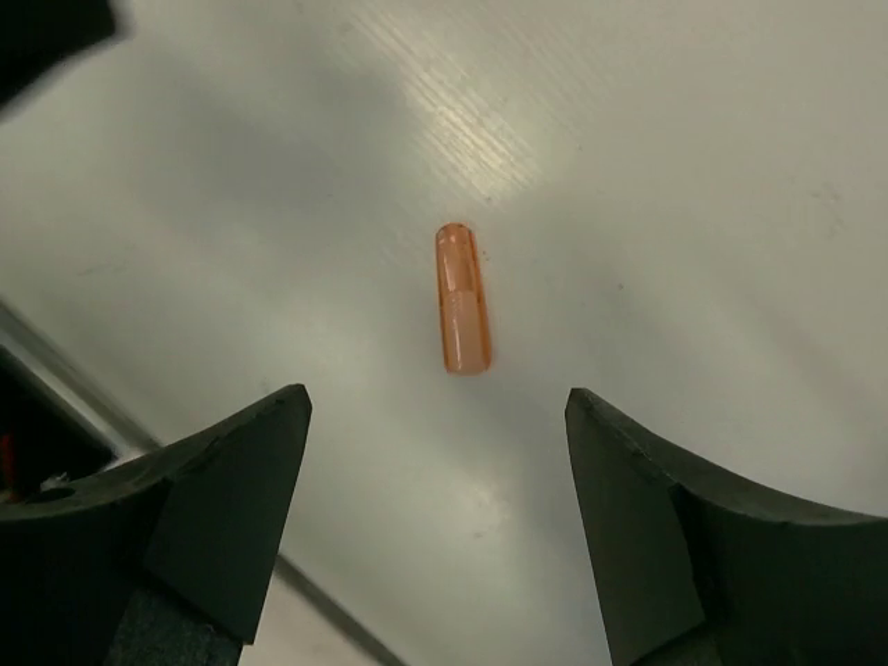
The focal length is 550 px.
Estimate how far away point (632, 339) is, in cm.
31.0
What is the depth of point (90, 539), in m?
0.063
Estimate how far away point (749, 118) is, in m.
0.279
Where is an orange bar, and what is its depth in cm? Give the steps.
Position in the image: (461, 294)
Edges: (453, 223), (469, 373)
Apparent span = sqrt((469 - 453)**2 + (373 - 223)**2) = 151 px
Physical span ~ 8.5 cm
Distance from the camera = focal length * physical span / apparent span = 550 * 8.5 / 151 = 31.0 cm
